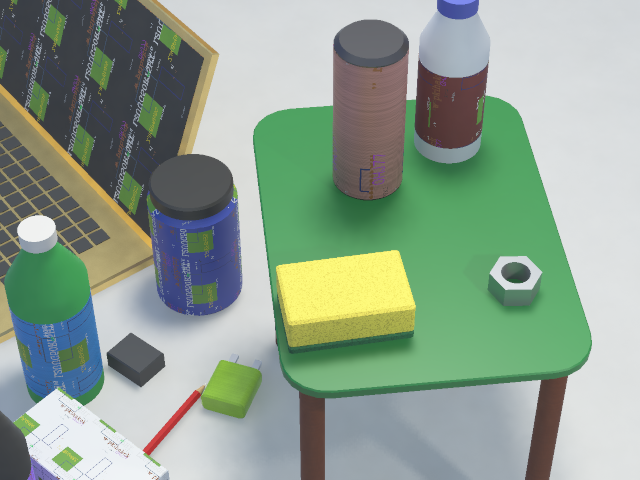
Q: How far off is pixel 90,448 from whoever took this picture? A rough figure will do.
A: 1.2 m
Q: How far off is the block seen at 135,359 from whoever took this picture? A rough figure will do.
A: 1.3 m
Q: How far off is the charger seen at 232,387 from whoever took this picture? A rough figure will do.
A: 1.3 m
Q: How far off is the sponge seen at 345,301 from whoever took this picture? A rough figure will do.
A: 1.0 m
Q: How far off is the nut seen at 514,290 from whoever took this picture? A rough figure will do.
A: 1.0 m
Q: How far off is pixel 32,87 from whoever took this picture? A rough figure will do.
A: 1.5 m
